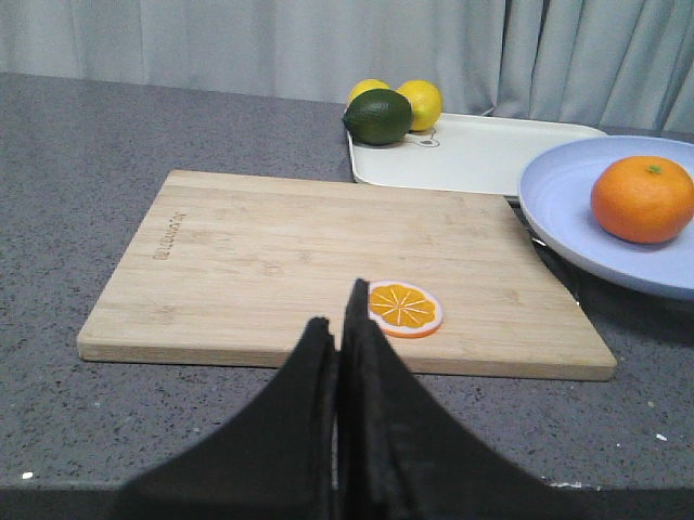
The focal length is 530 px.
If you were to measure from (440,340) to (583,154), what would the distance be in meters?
0.288

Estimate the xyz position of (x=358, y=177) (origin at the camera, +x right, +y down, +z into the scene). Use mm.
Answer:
(11, -62, 554)

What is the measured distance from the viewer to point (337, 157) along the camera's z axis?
2.060 ft

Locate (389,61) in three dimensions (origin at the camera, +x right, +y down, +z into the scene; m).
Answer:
(0.062, -0.260, 0.792)

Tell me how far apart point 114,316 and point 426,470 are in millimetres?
303

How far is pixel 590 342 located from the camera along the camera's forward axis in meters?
0.354

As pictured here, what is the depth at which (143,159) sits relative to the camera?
566 mm

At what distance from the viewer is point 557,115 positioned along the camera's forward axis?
855 mm

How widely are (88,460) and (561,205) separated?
41.0cm

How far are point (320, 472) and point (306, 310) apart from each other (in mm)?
282

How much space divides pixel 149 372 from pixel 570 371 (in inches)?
10.19

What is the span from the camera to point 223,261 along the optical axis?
0.390 meters

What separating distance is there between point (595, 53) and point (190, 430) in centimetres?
78.4

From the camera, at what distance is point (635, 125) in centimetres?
87.1

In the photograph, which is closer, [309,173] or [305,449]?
[305,449]

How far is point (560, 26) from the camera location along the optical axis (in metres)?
0.772

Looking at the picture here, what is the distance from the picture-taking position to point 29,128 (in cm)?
60.7

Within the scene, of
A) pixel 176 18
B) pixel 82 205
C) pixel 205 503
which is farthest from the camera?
pixel 176 18

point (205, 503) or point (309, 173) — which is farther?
point (309, 173)

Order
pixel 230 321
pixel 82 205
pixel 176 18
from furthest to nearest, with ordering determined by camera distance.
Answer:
1. pixel 176 18
2. pixel 82 205
3. pixel 230 321

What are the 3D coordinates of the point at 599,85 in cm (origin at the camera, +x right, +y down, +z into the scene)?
(38.8, -23.3, 82.8)

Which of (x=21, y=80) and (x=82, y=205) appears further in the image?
(x=21, y=80)

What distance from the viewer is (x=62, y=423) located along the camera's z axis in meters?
0.277
